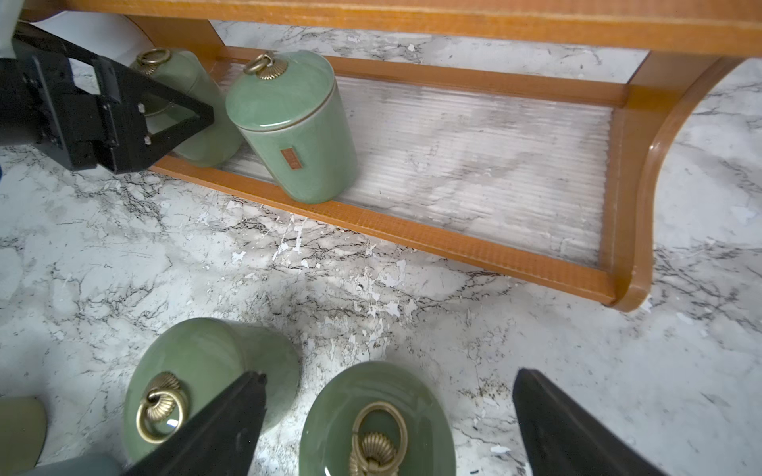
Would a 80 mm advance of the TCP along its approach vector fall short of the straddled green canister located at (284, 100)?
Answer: yep
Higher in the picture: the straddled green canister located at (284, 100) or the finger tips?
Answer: the straddled green canister located at (284, 100)
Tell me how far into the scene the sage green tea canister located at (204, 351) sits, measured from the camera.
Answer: about 150 mm
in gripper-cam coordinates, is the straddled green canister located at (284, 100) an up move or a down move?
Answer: up
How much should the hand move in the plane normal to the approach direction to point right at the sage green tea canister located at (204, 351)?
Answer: 105 mm to the left, 33 mm down
